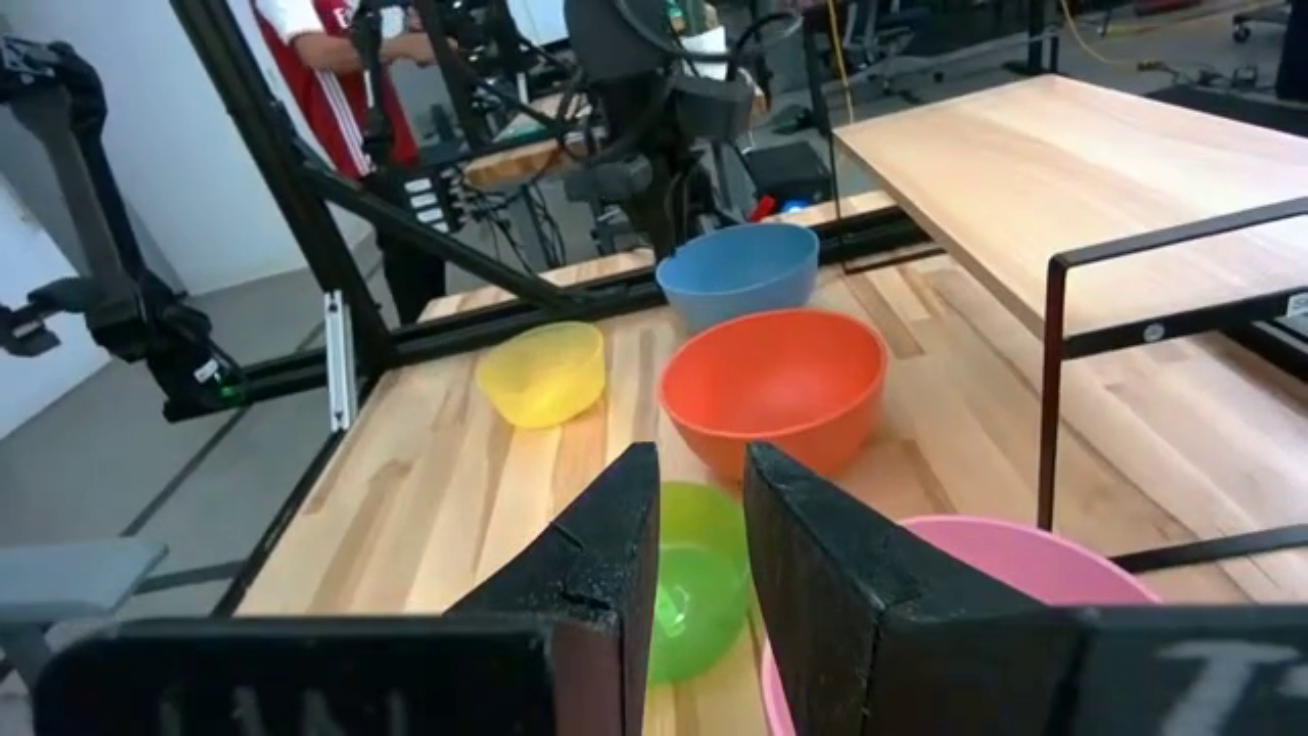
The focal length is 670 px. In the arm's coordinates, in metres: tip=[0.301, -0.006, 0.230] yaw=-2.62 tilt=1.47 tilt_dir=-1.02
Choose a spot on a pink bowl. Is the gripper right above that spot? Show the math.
Pink bowl: pixel (1047, 565)
Spot straight below the gripper: below the picture
Error right in the picture ≈ 0.118 m
Error up in the picture ≈ 0.118 m
Picture right, in the arm's axes = (cos(yaw), sin(yaw)) = (cos(-2.62), sin(-2.62)) = (-0.867, -0.498)
Picture up, in the arm's axes = (-sin(yaw), cos(yaw)) = (0.498, -0.867)
Move = error right × picture right + error up × picture up = 0.118 × (-0.867, -0.498) + 0.118 × (0.498, -0.867) = (-0.044, -0.161) m
Target = tip + move = (0.301, -0.006) + (-0.044, -0.161) = (0.257, -0.167) m
Length of the move = √((-0.044)² + (-0.161)²) = 0.167 m
Lined up (within 0.02 m)? 0.167 ≥ 0.02, so no
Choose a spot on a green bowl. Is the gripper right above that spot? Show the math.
Green bowl: pixel (702, 600)
Spot straight below the gripper: below the picture
Error right in the picture ≈ -0.036 m
Error up in the picture ≈ 0.191 m
Picture right, in the arm's axes = (cos(yaw), sin(yaw)) = (cos(-2.62), sin(-2.62)) = (-0.867, -0.498)
Picture up, in the arm's axes = (-sin(yaw), cos(yaw)) = (0.498, -0.867)
Move = error right × picture right + error up × picture up = -0.036 × (-0.867, -0.498) + 0.191 × (0.498, -0.867) = (0.126, -0.148) m
Target = tip + move = (0.301, -0.006) + (0.126, -0.148) = (0.427, -0.154) m
Length of the move = √(0.126² + (-0.148)²) = 0.194 m
Lined up (within 0.02 m)? 0.194 ≥ 0.02, so no
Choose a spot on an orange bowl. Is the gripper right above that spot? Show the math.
Orange bowl: pixel (773, 379)
Spot straight below the gripper: below the picture
Error right in the picture ≈ 0.039 m
Error up in the picture ≈ 0.356 m
Picture right, in the arm's axes = (cos(yaw), sin(yaw)) = (cos(-2.62), sin(-2.62)) = (-0.867, -0.498)
Picture up, in the arm's axes = (-sin(yaw), cos(yaw)) = (0.498, -0.867)
Move = error right × picture right + error up × picture up = 0.039 × (-0.867, -0.498) + 0.356 × (0.498, -0.867) = (0.143, -0.328) m
Target = tip + move = (0.301, -0.006) + (0.143, -0.328) = (0.444, -0.334) m
Length of the move = √(0.143² + (-0.328)²) = 0.358 m
Lined up (within 0.02 m)? 0.358 ≥ 0.02, so no
